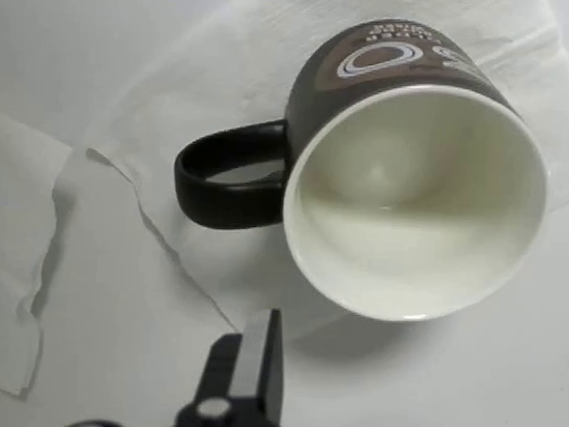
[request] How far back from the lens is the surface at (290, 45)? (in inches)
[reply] 11.7 in.
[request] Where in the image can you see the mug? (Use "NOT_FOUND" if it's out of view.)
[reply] (395, 66)
